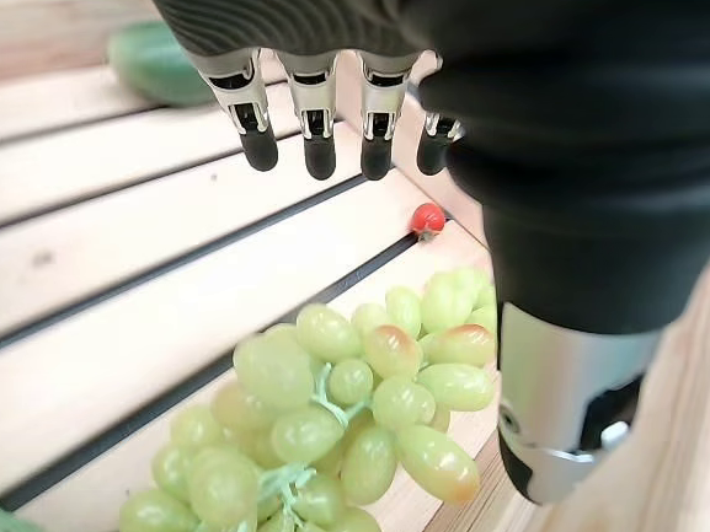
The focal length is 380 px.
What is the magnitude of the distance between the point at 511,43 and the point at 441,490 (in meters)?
0.127

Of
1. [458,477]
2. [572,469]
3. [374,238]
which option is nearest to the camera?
[572,469]

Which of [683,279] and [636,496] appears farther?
[636,496]

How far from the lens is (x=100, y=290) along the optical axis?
0.244 m

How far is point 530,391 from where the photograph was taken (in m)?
0.072

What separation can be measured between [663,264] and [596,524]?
0.490 ft

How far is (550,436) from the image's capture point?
73 millimetres

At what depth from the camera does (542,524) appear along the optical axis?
157mm

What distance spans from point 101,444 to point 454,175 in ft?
0.720

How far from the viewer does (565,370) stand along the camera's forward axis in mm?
66

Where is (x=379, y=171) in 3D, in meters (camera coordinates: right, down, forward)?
(0.011, -0.042, 0.174)

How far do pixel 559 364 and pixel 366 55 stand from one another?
0.303ft

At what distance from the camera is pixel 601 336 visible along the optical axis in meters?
0.061

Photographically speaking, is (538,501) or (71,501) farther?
(71,501)

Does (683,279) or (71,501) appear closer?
(683,279)

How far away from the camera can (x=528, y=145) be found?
5.2 cm

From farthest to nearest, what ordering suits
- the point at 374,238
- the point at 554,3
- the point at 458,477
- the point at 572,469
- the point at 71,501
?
the point at 374,238, the point at 71,501, the point at 458,477, the point at 572,469, the point at 554,3

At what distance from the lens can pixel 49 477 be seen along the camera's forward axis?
17.9 centimetres

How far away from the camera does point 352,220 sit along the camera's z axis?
1.118ft

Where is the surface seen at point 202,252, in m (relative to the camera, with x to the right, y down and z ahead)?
(-0.110, -0.010, 0.282)

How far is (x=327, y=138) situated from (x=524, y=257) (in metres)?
0.121

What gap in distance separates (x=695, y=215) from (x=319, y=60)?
10.1 centimetres

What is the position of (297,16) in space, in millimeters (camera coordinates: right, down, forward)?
(-11, -45, 73)
